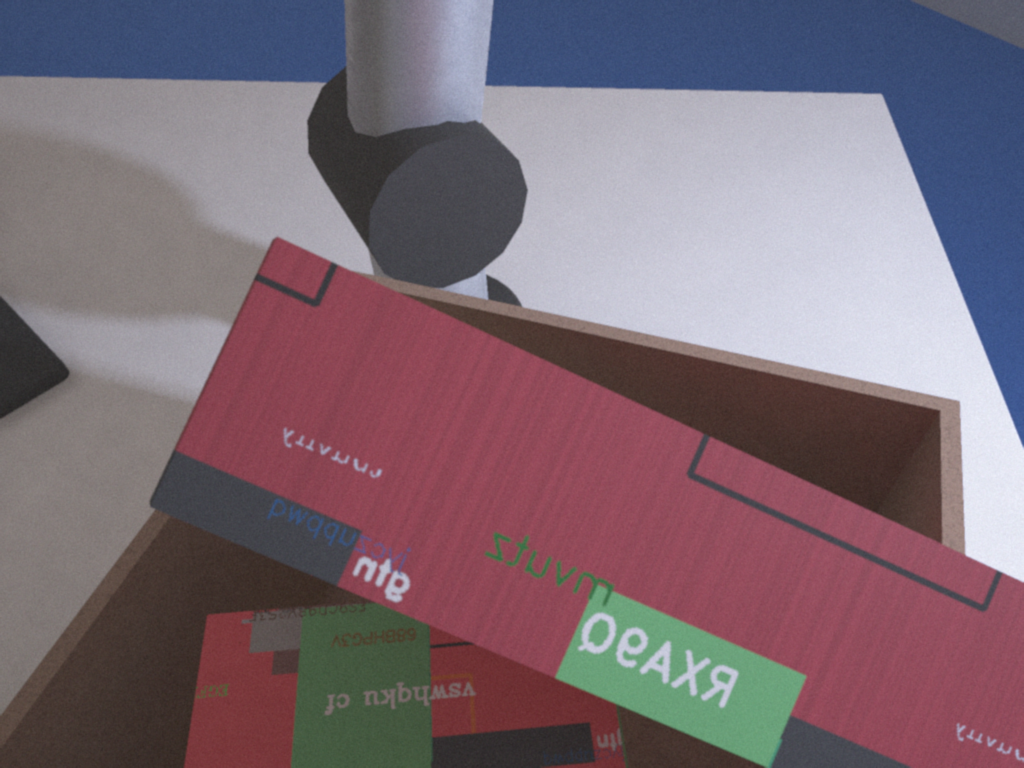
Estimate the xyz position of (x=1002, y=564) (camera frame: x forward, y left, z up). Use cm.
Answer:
(45.5, -29.5, -10.8)

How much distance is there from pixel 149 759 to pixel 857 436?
34.4 cm

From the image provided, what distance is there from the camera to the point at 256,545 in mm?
141

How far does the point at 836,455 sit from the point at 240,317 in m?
0.305

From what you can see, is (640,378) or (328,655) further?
(640,378)

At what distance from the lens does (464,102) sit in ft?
1.332

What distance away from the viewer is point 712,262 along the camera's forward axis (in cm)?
64.4

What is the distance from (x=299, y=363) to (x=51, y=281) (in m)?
0.639

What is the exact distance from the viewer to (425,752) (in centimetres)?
24.8

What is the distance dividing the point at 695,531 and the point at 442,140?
0.983 ft

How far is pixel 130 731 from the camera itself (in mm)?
308

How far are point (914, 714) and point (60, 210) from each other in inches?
31.87

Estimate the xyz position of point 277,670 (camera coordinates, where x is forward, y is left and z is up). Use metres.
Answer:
(0.264, 0.082, -0.100)

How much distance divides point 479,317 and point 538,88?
1.839 feet

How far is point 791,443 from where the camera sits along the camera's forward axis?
14.42 inches

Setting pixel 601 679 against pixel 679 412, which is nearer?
pixel 601 679

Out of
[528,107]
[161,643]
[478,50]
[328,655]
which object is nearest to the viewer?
[328,655]

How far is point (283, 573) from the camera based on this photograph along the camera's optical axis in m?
0.401

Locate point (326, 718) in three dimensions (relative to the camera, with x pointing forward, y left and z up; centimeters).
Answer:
(25.4, 6.2, -11.2)

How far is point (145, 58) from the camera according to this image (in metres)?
2.871

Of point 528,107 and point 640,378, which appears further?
point 528,107

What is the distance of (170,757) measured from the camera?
0.340 m

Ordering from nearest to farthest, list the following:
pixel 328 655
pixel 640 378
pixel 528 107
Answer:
pixel 328 655, pixel 640 378, pixel 528 107
